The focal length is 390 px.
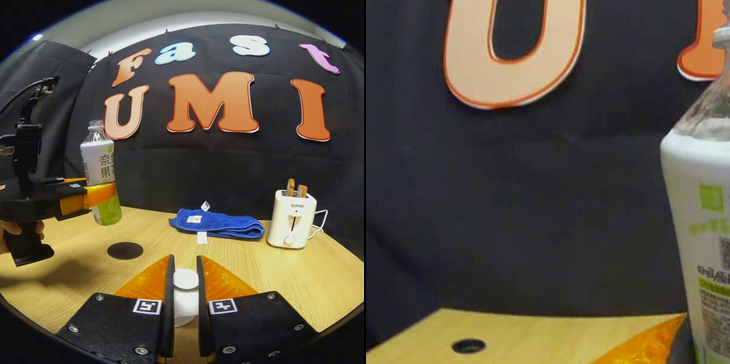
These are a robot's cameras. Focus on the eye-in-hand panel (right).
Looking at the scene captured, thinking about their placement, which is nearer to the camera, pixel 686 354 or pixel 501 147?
pixel 686 354

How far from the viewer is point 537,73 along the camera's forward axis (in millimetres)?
522

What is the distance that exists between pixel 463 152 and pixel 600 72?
0.248 meters

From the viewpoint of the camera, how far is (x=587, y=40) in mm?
488

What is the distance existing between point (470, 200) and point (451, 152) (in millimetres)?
85

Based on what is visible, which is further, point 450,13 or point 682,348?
point 450,13

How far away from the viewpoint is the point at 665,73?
446mm

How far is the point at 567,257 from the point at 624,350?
0.423 meters

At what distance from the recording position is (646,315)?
0.515m

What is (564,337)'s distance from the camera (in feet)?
1.610

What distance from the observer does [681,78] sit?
43.7cm

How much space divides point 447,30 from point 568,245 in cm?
43.6

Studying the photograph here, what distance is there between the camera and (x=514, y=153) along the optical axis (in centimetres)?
54.3

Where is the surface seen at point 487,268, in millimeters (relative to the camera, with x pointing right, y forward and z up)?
(-108, 591, -149)

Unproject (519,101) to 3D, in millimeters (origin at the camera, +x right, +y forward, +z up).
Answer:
(-46, 534, 123)

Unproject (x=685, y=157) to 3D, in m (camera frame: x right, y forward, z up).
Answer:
(0.031, 0.083, 0.006)

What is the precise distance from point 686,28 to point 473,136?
1.141ft

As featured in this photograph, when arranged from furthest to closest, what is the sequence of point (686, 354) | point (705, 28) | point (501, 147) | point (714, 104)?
point (501, 147) > point (705, 28) > point (686, 354) > point (714, 104)

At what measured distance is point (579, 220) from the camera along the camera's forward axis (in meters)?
0.517

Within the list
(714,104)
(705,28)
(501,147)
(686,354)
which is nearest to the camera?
(714,104)

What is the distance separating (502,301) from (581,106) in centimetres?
35.8

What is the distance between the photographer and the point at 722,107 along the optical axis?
81 mm

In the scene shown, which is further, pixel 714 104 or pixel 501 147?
pixel 501 147
